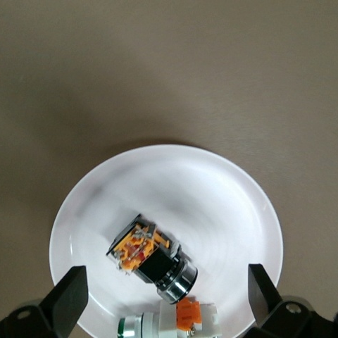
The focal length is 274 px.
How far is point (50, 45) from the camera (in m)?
0.198
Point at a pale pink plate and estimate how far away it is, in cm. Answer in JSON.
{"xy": [191, 191], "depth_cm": 22.0}
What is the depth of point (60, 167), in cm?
21.5
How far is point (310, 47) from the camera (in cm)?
20.9
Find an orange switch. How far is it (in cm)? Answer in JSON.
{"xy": [148, 257], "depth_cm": 20.0}
